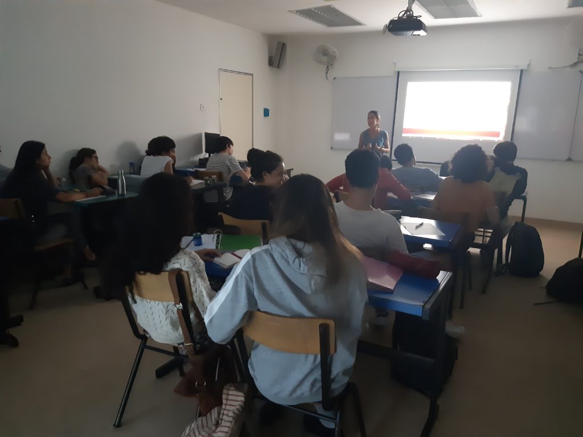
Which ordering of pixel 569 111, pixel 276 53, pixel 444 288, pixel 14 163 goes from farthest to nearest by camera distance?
pixel 276 53 > pixel 569 111 > pixel 14 163 > pixel 444 288

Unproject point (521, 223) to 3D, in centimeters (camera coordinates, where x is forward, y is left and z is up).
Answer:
(389, -213, -5)

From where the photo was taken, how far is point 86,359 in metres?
2.44

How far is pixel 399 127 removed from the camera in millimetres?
6730

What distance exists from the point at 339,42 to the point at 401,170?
12.4 feet

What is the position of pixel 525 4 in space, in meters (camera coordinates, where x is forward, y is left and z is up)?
(4.77, -2.66, 2.43)

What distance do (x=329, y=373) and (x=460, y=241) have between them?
6.19 ft

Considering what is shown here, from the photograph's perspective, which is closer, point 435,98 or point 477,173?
point 477,173

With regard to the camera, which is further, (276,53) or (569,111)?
(276,53)

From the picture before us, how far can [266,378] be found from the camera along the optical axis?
1481 mm

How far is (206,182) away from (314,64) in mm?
3904

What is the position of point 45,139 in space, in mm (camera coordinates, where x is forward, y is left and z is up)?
(4109, 2401, 776)

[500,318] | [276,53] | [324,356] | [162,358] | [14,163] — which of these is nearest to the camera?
[324,356]

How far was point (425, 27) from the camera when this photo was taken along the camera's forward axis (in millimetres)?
3977

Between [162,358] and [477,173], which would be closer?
[162,358]

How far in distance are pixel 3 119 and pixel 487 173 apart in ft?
14.0

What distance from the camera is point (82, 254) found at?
3.67 meters

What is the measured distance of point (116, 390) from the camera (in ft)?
7.13

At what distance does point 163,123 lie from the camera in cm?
533

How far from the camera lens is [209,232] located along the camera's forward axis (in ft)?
9.80

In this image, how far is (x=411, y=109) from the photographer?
21.7 ft

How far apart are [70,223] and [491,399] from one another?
3421 millimetres

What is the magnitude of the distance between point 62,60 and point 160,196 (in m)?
3.39
